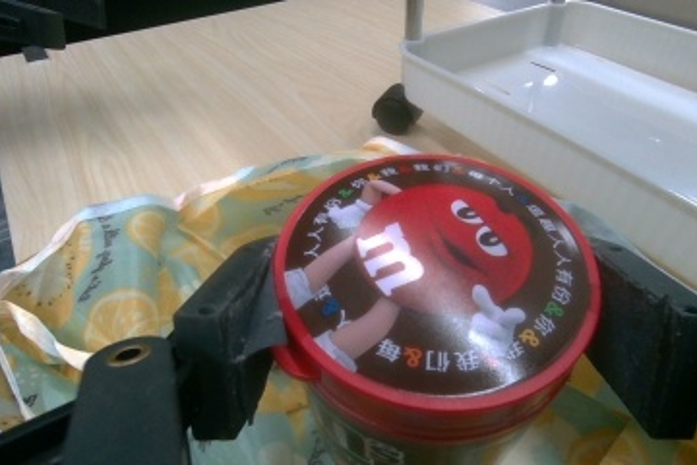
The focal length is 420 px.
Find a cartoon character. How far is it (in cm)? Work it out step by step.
Position in the image: (438, 247)
Opposite edges: (287, 282), (530, 259)
Span in pixels = sqrt((530 - 287)^2 + (282 - 259)^2) = 244 px
True span ≈ 4.6 cm
Depth = focal length * true span / span in pixels = 420 * 4.6 / 244 = 7.9 cm
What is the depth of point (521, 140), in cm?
23.6
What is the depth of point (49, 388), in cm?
15.1
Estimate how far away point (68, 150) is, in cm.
33.4
